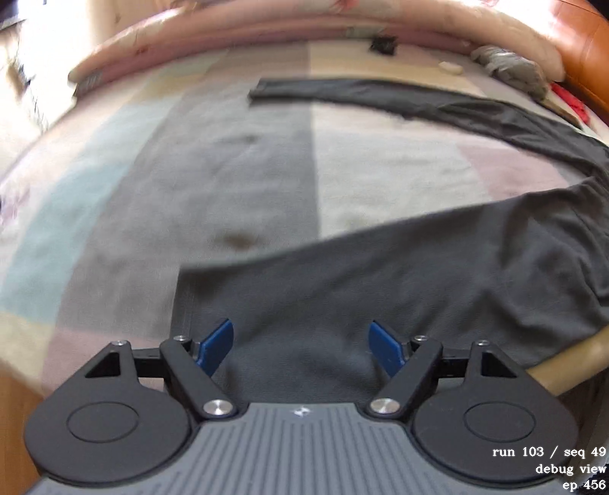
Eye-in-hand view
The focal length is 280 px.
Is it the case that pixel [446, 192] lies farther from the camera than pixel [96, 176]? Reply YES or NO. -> NO
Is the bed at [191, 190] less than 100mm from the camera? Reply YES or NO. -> NO
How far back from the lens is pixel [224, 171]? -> 266mm
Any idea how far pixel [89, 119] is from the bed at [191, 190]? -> 527mm
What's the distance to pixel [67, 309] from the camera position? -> 184mm
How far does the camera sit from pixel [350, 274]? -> 187mm
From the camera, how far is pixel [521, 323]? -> 151mm
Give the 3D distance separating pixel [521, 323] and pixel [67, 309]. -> 362mm
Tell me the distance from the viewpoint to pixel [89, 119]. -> 474mm
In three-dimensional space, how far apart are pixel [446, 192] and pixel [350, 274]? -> 131mm
